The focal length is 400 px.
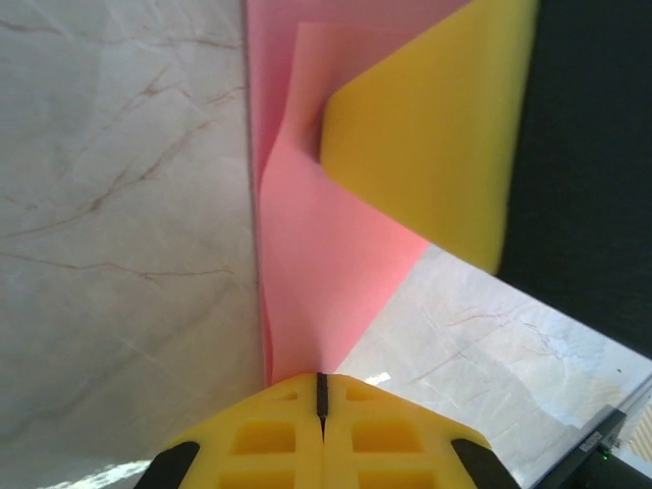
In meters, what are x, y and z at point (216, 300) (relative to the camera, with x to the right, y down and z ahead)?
(-0.020, 0.010, 0.076)

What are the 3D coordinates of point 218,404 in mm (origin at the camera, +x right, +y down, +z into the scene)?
(-22, 34, 85)

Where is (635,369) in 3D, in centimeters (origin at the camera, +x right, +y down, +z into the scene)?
(33.5, 13.2, 42.2)

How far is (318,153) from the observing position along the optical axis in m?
0.079

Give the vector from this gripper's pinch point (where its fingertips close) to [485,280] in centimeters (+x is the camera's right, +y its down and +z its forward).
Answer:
(5.8, -2.3, 4.8)

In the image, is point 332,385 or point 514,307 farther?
point 514,307

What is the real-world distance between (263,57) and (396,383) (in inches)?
4.07

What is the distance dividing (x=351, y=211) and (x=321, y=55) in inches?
1.29

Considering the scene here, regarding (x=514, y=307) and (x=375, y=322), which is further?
(x=514, y=307)

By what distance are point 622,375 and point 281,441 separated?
0.449m

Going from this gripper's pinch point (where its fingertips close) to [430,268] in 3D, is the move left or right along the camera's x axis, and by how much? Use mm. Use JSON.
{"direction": "right", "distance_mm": 31}

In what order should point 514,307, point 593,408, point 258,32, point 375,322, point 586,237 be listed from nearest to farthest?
point 586,237 < point 258,32 < point 375,322 < point 514,307 < point 593,408

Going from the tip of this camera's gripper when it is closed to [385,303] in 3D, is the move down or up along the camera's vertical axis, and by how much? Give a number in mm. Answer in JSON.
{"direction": "up", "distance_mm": 20}

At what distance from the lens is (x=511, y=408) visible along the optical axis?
8.23 inches

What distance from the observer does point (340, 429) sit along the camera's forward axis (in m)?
0.066

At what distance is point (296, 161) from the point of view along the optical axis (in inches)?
3.01

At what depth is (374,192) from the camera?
63mm

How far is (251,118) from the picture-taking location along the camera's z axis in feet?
0.223

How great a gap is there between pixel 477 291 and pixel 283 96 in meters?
0.102

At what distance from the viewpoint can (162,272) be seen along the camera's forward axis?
68 mm

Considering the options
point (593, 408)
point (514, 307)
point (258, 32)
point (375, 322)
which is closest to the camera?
point (258, 32)

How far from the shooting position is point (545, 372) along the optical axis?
0.224m

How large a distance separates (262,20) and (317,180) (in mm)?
30

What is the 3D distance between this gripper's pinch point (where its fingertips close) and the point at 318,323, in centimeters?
1.7

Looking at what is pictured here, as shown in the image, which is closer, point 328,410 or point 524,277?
point 524,277

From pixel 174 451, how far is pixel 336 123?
0.060 meters

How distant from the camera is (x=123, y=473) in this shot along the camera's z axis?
76 mm
